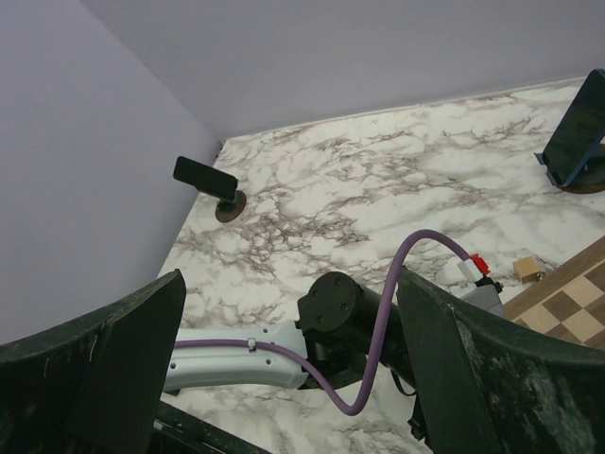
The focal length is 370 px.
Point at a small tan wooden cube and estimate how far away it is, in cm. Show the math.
Location: (527, 270)
Edge pixels: (522, 258), (533, 281)
Size in pixels = √((533 − 522)² + (281 − 258)²) = 25 px
Real size ≈ 3.3 cm
Depth = focal length × real size ÷ size in pixels = 370 × 3.3 ÷ 25 = 48.8 cm
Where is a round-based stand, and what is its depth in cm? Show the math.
Location: (228, 212)
Edge pixels: (216, 217), (246, 198)
Size in pixels = √((246 − 216)² + (217 − 198)²) = 36 px
Real size ≈ 8.8 cm
Depth = focal length × real size ÷ size in pixels = 370 × 8.8 ÷ 36 = 90.4 cm
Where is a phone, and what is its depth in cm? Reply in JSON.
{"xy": [574, 142], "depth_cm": 49.0}
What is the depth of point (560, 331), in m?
0.441
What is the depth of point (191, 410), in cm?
67.3
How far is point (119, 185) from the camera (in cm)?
90.2
